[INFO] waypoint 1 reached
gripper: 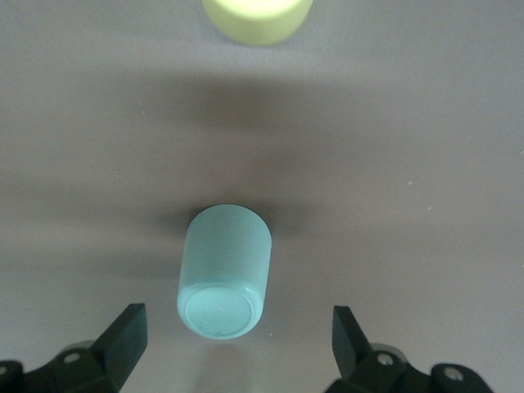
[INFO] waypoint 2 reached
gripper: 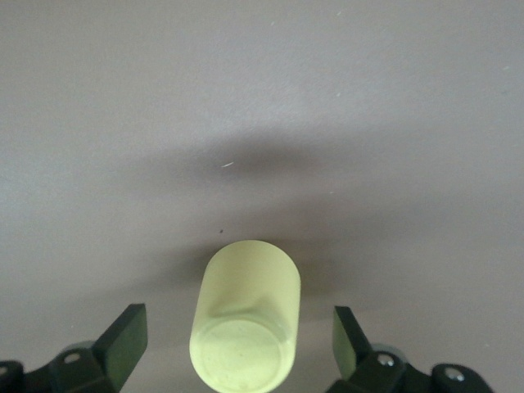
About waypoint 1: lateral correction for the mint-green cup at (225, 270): left
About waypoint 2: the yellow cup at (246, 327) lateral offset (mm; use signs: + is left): -2
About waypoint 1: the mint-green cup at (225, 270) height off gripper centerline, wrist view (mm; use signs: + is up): +10
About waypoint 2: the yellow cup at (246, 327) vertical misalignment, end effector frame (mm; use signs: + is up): -4
